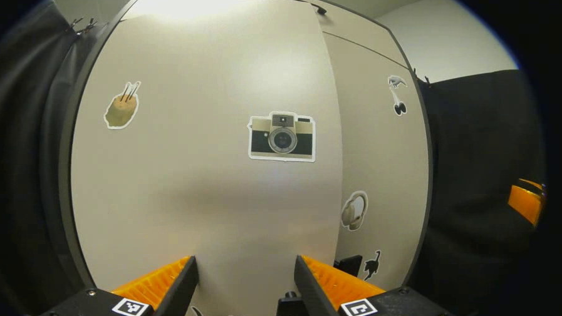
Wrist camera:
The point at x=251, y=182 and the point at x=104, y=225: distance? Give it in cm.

12.6

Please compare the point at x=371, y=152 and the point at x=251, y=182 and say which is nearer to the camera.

point at x=251, y=182

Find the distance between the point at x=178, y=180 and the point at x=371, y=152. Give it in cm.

22.2

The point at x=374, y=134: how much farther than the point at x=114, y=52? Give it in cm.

13.2

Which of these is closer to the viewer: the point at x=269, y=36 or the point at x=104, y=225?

point at x=104, y=225

